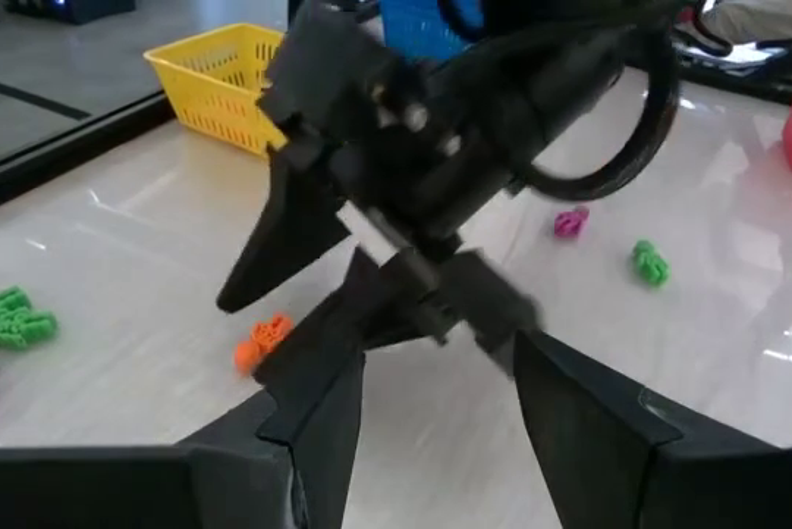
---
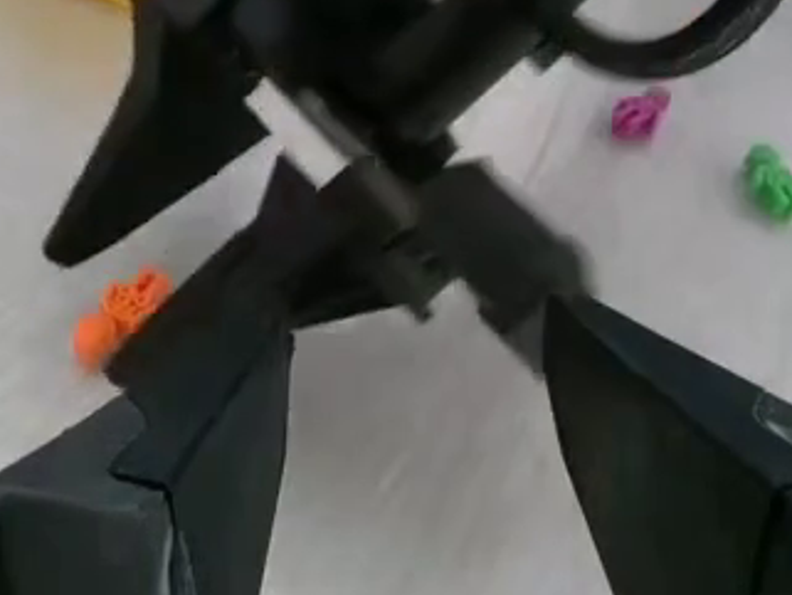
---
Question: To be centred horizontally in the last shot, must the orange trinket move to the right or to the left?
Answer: right

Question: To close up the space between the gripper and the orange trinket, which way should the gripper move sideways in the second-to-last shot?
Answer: left

